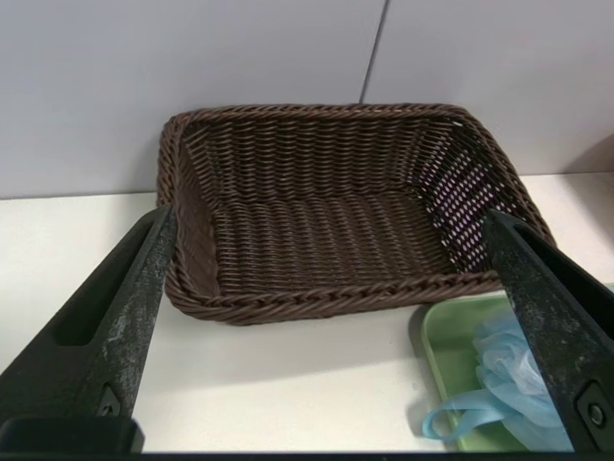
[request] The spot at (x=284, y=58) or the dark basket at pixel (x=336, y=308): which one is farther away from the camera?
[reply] spot at (x=284, y=58)
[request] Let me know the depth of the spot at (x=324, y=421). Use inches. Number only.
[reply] 12.4
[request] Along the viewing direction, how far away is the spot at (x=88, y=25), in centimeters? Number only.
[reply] 29.0
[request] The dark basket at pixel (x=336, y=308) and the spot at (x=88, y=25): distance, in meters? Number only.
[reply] 0.265
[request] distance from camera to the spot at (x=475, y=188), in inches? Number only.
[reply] 15.4
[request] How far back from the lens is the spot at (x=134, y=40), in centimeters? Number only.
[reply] 30.5
